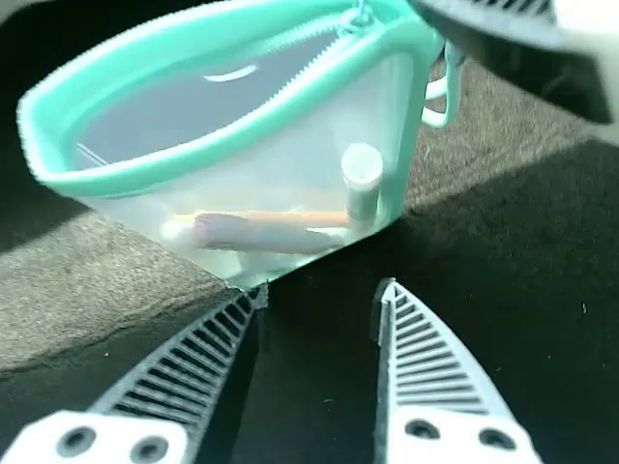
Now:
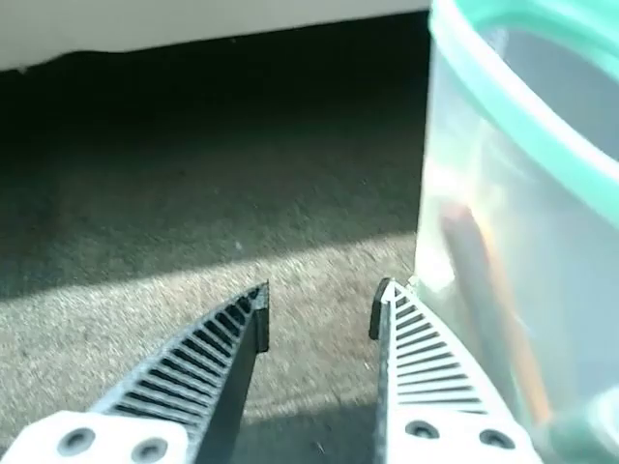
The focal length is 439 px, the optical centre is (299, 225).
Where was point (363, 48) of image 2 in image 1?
out of view
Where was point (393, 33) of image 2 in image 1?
out of view
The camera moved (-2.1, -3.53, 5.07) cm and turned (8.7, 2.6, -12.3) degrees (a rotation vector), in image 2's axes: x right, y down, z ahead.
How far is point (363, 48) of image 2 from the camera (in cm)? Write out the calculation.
In image 1: out of view, so can't triangulate
Estimated depth ≈ 33.0 cm
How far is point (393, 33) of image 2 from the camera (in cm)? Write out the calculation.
In image 1: out of view, so can't triangulate
Estimated depth ≈ 33.3 cm
